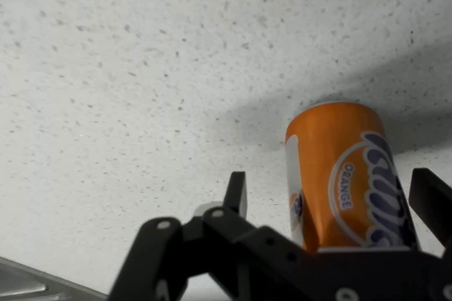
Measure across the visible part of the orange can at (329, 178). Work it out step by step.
Real size ≈ 5.4 cm
Endpoints: (287, 181), (397, 174)
Apparent size = √((397 − 287)² + (181 − 174)²) = 110 px
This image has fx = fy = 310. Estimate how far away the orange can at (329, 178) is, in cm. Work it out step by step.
Distance from the camera = focal length × real size ÷ apparent size = 310 × 5.4 ÷ 110 = 15.2 cm
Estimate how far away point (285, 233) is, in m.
0.300
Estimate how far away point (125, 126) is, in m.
0.188
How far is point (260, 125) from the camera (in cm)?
18.6
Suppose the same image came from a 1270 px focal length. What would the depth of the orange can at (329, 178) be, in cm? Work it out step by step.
Distance from the camera = focal length × real size ÷ apparent size = 1270 × 5.4 ÷ 110 = 62.3 cm
